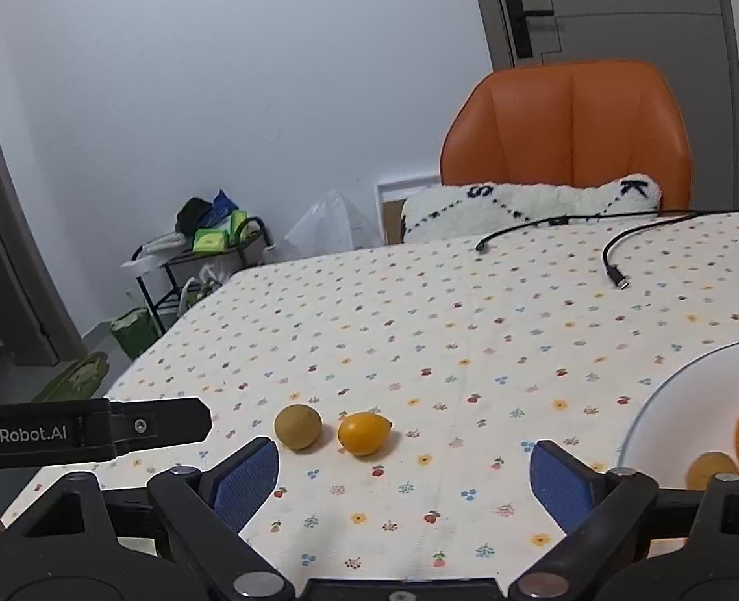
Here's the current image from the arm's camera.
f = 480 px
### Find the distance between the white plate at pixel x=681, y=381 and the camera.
Relative to the camera, the white plate at pixel x=681, y=381 sits at a depth of 18.7 cm.

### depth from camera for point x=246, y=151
Point x=246, y=151 appears at a camera distance of 184.8 cm.

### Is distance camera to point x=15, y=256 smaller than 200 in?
Yes.

